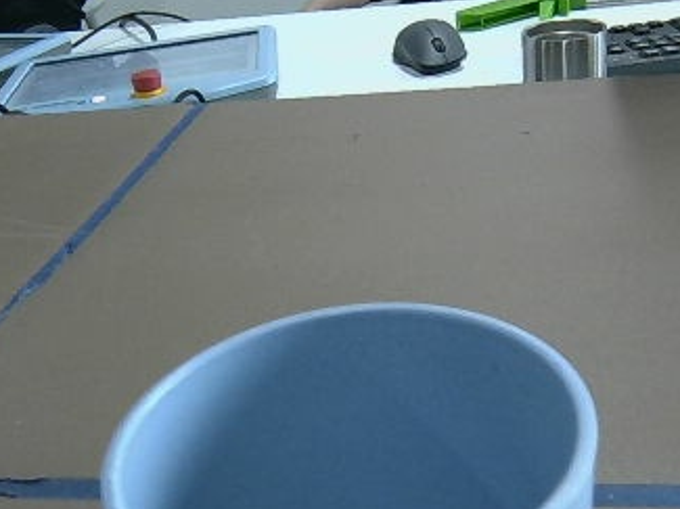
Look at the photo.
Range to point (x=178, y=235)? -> 49.6 cm
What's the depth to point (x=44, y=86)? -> 105.8 cm
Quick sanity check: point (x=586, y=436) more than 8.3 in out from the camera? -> no
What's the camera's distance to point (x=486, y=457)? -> 18.5 cm
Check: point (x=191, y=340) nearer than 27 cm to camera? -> no
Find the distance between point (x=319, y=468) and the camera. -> 20.0 cm
